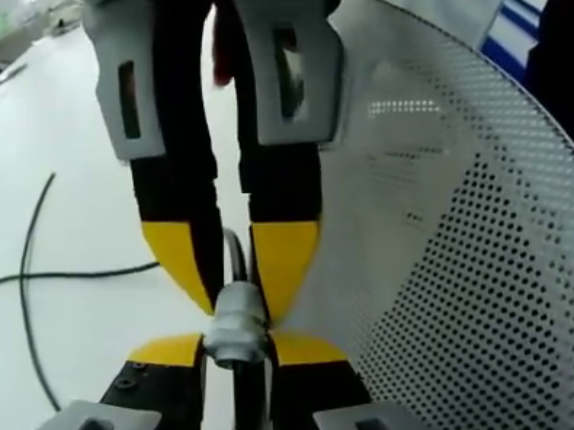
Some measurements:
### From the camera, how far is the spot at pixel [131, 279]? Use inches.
11.1 inches.

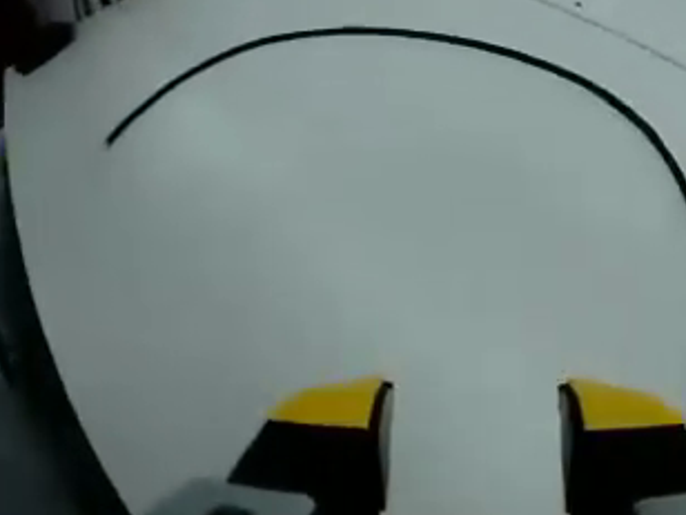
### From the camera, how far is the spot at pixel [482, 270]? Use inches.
10.2 inches.

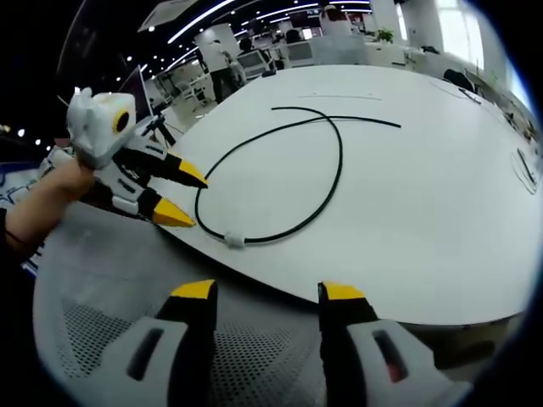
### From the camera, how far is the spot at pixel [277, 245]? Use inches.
9.5 inches.

